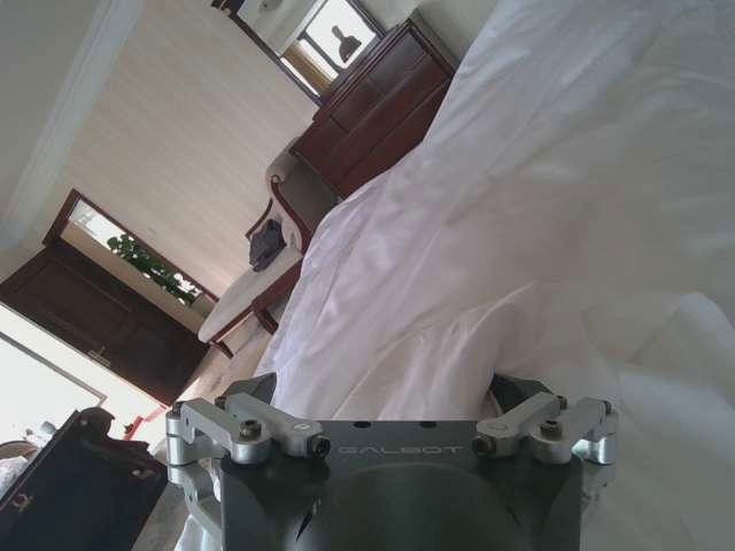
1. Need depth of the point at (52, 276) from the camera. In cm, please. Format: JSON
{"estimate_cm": 450.6}
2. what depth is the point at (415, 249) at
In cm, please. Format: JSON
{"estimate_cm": 50.0}
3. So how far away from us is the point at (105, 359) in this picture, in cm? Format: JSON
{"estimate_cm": 449.4}
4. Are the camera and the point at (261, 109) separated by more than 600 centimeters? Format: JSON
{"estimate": false}
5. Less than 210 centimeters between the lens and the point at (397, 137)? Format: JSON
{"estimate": false}
